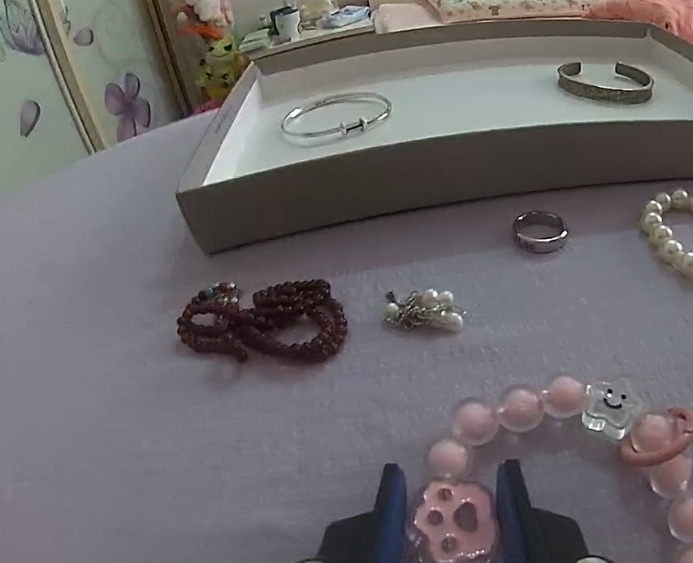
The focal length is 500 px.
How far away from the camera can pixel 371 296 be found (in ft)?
0.600

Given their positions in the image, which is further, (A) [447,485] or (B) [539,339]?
(B) [539,339]

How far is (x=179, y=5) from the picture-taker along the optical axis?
171.2cm

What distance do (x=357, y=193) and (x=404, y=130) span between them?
0.296 ft

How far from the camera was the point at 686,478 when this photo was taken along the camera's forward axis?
97mm

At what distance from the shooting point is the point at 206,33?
180.7 centimetres

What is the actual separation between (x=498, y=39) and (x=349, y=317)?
0.944ft

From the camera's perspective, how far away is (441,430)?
135mm

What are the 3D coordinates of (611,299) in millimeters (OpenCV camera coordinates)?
(91, 4, 155)

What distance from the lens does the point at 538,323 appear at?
0.509 ft

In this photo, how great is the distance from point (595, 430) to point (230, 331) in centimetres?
13.0

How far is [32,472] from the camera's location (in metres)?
0.161

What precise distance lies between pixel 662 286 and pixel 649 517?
9.1cm

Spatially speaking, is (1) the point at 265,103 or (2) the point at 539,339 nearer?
(2) the point at 539,339

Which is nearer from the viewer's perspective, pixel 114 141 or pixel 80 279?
pixel 80 279

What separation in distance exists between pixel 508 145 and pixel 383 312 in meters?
0.087

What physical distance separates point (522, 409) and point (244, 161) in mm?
226

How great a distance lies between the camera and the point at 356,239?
0.211 metres

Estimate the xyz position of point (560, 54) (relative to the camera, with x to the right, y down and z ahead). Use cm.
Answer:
(15.7, -18.7, 34.2)

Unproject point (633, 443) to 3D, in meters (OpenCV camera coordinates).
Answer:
(0.074, 0.042, 0.110)

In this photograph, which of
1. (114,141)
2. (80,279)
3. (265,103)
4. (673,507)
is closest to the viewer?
(673,507)

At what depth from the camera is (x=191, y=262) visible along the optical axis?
0.756 ft

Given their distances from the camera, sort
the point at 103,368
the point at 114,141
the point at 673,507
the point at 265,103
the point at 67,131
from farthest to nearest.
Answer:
the point at 114,141 > the point at 67,131 > the point at 265,103 > the point at 103,368 > the point at 673,507
